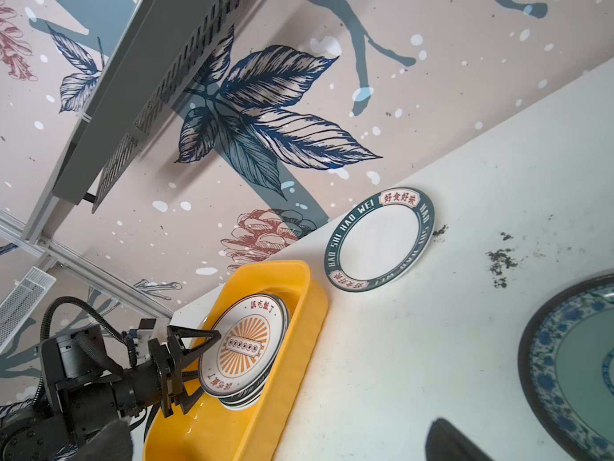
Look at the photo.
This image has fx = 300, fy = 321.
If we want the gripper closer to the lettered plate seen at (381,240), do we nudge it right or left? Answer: Right
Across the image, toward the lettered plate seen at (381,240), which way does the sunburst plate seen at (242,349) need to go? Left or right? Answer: Right
